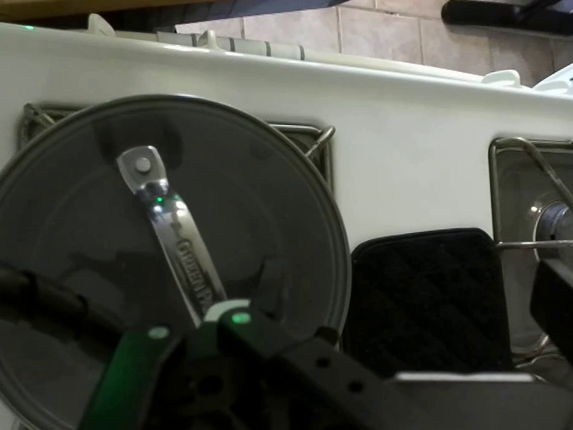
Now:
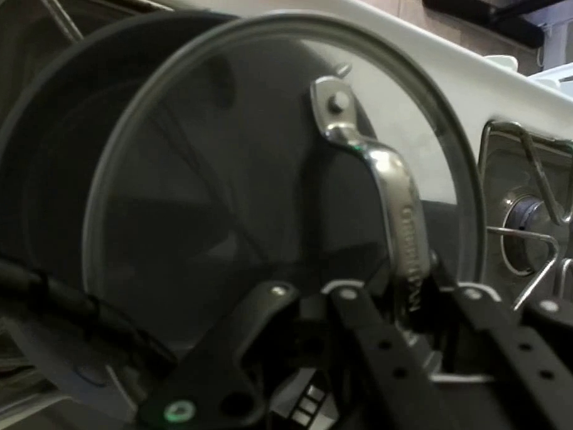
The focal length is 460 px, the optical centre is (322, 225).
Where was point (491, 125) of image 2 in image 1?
[495, 143]
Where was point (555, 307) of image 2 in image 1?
on the gripper
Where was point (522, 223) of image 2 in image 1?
[552, 231]
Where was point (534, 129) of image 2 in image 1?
[545, 136]
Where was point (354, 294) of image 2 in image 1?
moved
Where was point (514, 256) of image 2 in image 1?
hidden
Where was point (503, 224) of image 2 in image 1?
[533, 235]
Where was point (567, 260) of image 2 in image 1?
out of view
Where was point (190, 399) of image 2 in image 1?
on the gripper
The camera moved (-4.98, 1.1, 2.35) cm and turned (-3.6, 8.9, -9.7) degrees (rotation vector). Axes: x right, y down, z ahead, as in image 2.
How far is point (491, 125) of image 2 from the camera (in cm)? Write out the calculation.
Same point in image 1: (495, 143)
Lens distortion: small
With the camera's turn undone = (495, 143) rotated by (3.6, -8.9, 9.7) degrees = (432, 141)
Shift in x = 432 - 491 = -59 px
Pixels from centre = 432 - 322 = 110 px
Depth = (focal length · move right - pixels from centre · move ahead) / shift = (460 · (-4.98) - 110 · 2.35) / (-59) = (-2290.8 - 258.5) / (-59) = -2549.3 / (-59) = 43.2 cm
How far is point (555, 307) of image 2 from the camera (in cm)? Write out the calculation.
Same point in image 1: it moves with the camera, so can't triangulate
Estimated depth ≈ 12.0 cm
